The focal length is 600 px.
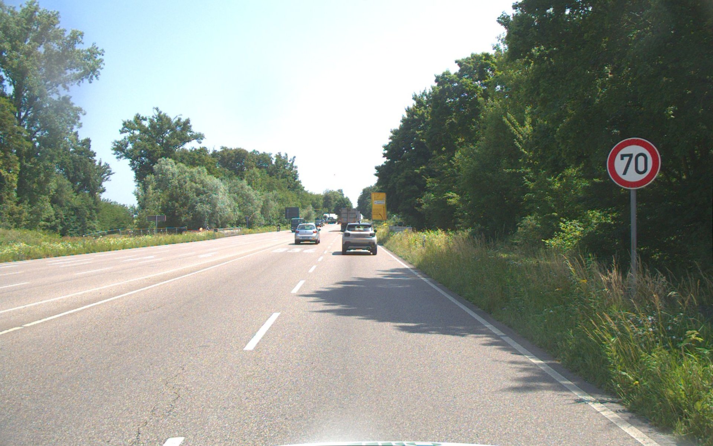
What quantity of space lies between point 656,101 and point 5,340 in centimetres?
1108

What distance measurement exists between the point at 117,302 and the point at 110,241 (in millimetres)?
41898

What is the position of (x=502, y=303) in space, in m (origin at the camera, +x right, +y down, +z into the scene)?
(2.34, 1.33, 10.04)

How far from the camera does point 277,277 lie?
58.9ft

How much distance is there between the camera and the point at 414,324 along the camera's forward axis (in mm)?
9372

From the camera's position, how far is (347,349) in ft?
24.9

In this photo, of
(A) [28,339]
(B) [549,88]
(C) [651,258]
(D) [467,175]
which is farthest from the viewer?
(D) [467,175]

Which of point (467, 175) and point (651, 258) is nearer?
point (651, 258)

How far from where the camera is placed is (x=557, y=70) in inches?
491

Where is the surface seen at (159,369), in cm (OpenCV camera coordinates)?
(-219, 154, 647)

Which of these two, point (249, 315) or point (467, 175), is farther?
point (467, 175)

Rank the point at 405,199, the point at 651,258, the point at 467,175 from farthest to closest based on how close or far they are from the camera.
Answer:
the point at 405,199 → the point at 467,175 → the point at 651,258

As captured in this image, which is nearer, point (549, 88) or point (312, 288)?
point (549, 88)

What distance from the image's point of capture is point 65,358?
6980 millimetres

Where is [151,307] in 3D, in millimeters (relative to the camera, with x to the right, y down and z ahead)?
(-3969, 1584, 11289)

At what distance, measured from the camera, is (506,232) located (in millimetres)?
42975

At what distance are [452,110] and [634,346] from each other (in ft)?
155

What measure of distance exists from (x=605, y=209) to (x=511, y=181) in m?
14.1

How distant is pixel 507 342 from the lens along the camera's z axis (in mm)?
7957

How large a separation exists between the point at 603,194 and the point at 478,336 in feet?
52.4

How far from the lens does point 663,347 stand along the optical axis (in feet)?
18.3

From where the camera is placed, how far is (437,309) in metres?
11.2

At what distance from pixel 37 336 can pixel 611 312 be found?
7.50 meters
